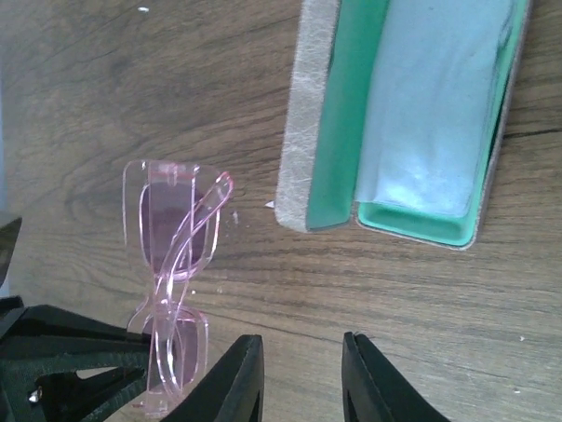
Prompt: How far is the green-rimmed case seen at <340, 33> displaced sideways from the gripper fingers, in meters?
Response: Right 0.015m

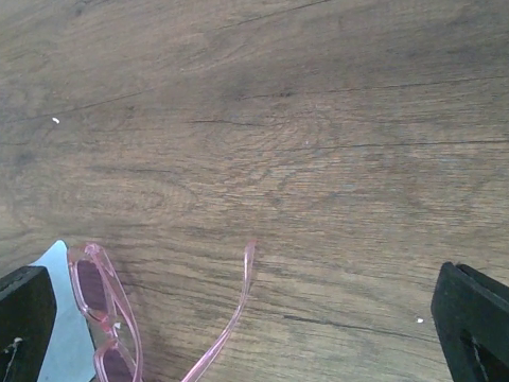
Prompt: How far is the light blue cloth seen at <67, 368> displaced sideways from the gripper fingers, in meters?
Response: Left 0.151m

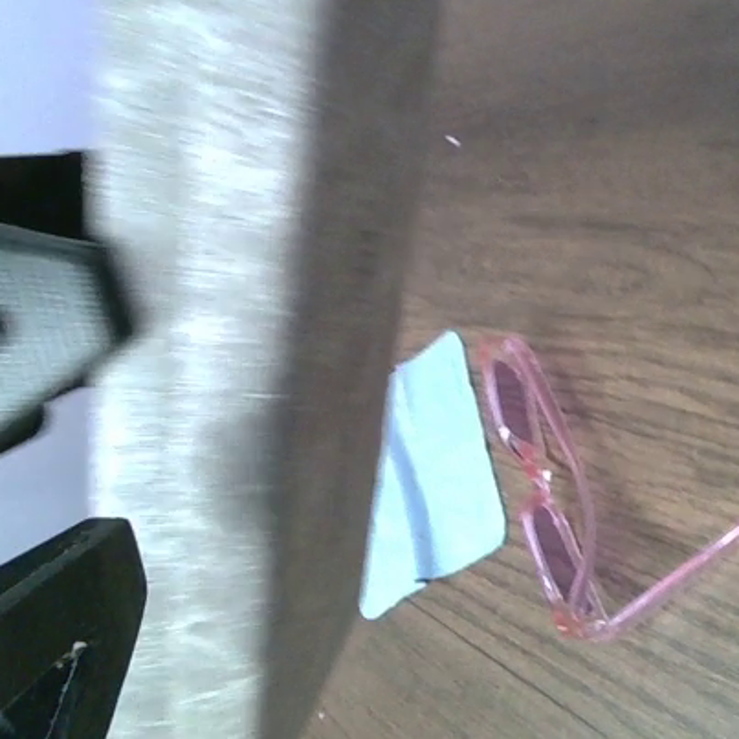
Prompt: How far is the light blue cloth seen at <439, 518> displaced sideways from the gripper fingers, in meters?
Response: Left 0.016m

